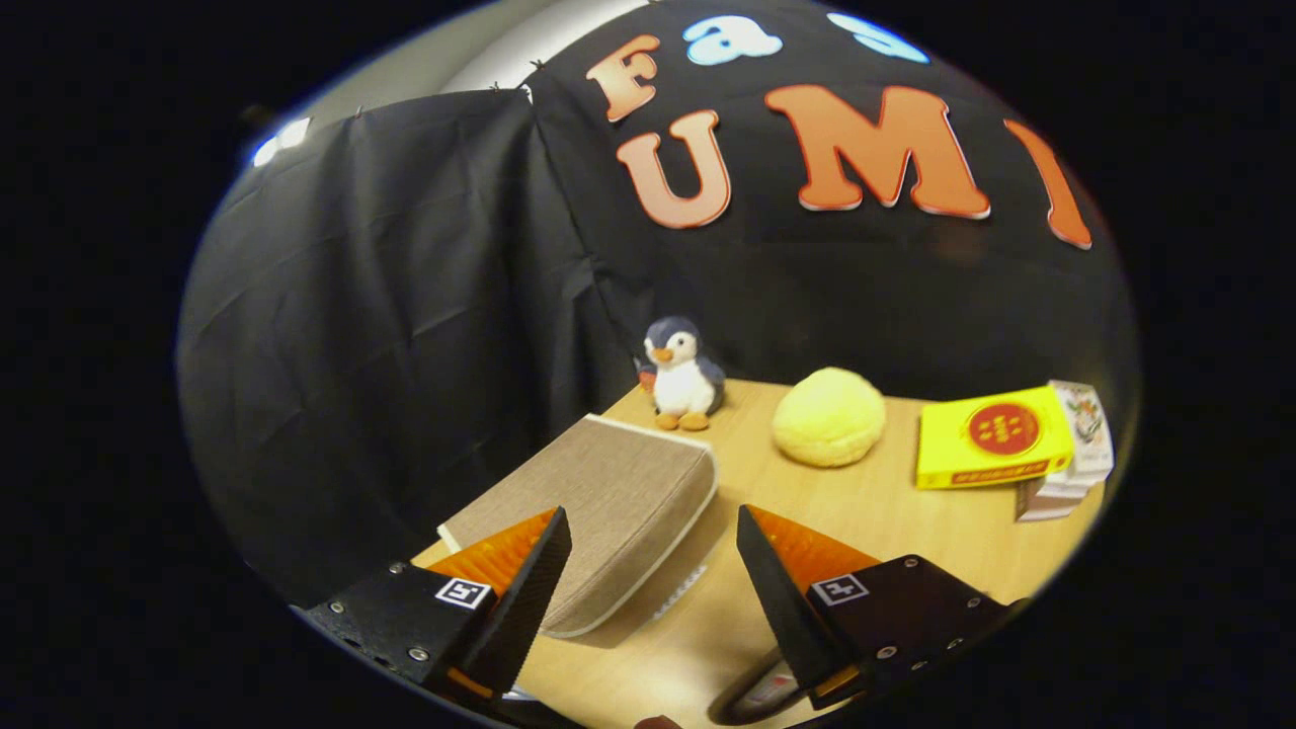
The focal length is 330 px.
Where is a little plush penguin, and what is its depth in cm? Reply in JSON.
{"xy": [681, 375], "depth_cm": 64.7}
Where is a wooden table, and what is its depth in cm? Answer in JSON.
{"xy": [912, 527], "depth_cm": 29.0}
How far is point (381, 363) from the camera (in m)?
0.648
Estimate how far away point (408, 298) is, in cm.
70.0
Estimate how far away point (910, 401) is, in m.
0.491
